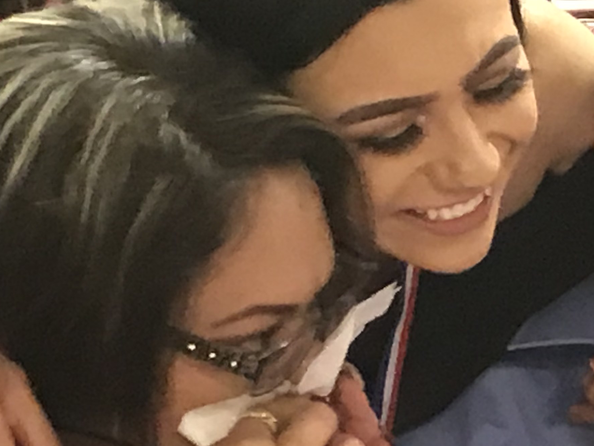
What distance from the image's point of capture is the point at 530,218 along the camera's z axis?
4.83 ft

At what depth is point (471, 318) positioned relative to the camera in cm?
145

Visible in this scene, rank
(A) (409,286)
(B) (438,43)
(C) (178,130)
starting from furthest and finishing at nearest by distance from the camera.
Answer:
(A) (409,286)
(B) (438,43)
(C) (178,130)

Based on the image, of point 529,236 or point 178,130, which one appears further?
point 529,236

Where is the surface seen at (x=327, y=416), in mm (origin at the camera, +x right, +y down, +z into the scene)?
(26, 162, 1032)

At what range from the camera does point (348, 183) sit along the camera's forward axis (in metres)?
1.06

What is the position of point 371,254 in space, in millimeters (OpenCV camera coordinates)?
(69, 29, 1132)

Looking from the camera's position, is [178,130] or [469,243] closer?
[178,130]

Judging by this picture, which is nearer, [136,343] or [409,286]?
[136,343]

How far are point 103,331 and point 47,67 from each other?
0.21 metres

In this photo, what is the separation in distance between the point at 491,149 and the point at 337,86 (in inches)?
6.8

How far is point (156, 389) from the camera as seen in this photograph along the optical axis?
101 centimetres

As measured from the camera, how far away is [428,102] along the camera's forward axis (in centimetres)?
116

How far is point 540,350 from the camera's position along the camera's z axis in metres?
1.46

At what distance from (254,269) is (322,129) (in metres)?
0.14

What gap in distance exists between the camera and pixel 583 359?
1449 millimetres

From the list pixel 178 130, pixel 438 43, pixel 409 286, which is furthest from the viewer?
pixel 409 286

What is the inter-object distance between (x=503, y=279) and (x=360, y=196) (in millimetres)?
438

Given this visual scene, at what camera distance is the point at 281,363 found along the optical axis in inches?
40.1

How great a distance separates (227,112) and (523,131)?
39cm

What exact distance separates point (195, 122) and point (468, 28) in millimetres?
333

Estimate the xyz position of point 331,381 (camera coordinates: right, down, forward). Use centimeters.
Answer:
(3, 14, 110)

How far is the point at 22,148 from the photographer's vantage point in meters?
0.94
